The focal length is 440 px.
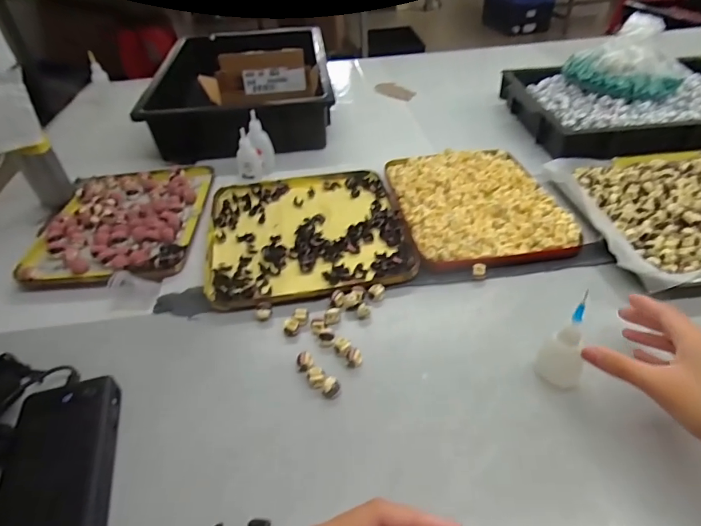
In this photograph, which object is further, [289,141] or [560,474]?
[289,141]

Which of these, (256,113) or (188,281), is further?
(256,113)

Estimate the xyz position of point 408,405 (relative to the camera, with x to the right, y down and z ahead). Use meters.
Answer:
(0.050, 0.124, 0.379)

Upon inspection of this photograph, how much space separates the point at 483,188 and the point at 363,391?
36.3cm

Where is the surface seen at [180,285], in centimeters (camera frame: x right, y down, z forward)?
(-19.7, 2.6, 50.6)

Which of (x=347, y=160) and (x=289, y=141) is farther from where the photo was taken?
(x=347, y=160)

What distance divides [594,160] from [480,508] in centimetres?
52.0

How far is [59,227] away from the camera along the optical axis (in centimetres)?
57.4

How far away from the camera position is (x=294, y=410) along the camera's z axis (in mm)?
376

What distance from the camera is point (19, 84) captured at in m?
0.53

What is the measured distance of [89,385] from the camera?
378 mm

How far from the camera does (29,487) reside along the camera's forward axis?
1.040 feet

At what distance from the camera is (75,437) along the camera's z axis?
342 millimetres

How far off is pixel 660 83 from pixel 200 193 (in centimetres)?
71.9

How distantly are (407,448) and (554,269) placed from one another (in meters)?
0.28

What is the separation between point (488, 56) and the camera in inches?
37.38

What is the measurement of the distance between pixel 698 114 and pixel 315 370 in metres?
0.68

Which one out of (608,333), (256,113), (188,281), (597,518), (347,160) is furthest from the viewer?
(347,160)

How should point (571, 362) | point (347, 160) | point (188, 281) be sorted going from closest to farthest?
point (571, 362) < point (188, 281) < point (347, 160)

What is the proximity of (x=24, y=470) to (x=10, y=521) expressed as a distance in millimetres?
35

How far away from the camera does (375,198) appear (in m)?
0.62

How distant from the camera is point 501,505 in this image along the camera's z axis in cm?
31.4

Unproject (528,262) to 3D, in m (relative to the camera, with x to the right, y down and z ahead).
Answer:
(0.204, -0.001, 0.498)
